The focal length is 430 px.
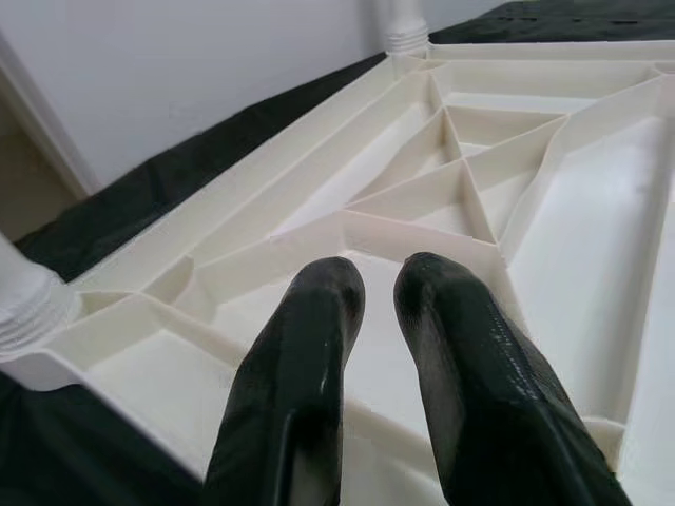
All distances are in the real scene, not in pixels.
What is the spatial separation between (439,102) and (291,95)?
0.206m

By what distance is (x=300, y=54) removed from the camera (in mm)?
499

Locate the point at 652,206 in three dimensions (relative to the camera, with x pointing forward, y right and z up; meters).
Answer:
(0.202, 0.149, 0.022)

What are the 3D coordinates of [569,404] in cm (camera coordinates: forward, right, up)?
(5.9, 3.2, -2.1)

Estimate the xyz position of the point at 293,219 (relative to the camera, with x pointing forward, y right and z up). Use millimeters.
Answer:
(269, -30, 20)

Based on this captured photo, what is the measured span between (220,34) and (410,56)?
7.86 inches

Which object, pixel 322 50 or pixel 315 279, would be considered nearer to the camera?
pixel 315 279

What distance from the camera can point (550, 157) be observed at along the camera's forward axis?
24.3cm

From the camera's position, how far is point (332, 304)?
0.076m

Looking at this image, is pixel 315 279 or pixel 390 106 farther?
pixel 390 106

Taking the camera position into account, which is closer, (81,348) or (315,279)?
(315,279)

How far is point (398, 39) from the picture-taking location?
1.639 ft

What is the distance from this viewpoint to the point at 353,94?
38.8 centimetres

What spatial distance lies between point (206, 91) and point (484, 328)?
1.527ft

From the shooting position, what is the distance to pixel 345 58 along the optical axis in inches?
20.80

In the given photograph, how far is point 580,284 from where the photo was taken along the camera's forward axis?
0.569 ft

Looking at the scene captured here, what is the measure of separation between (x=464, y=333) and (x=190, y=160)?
0.410m

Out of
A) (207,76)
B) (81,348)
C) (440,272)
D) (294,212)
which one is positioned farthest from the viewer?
(207,76)

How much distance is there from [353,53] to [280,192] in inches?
13.20

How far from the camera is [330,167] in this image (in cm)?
30.1

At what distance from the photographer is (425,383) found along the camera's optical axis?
78 mm

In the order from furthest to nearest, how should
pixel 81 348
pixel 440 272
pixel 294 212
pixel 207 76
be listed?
pixel 207 76 > pixel 294 212 > pixel 81 348 > pixel 440 272

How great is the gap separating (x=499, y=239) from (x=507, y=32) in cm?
40.2
